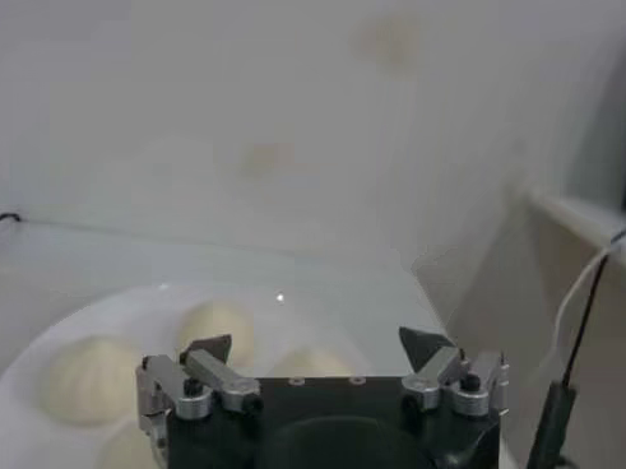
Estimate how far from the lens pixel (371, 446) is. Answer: 0.126 m
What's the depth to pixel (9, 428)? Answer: 0.307 m
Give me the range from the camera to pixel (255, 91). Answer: 0.548 m
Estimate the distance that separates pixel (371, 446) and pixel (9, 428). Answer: 0.319 m
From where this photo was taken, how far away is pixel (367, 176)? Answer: 0.592 m
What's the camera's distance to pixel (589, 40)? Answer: 0.534 m
